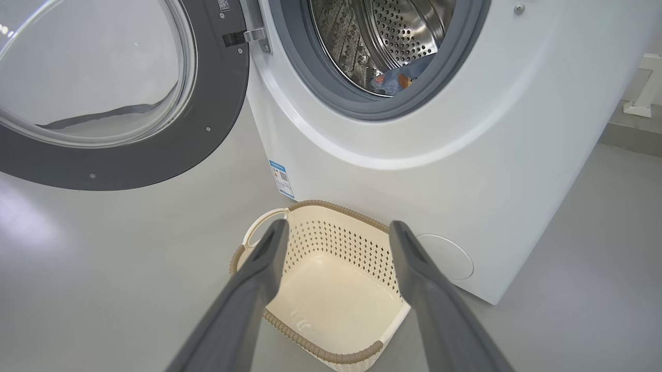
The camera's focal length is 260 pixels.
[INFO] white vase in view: N
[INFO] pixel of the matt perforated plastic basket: (x=342, y=243)
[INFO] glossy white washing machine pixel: (x=414, y=171)
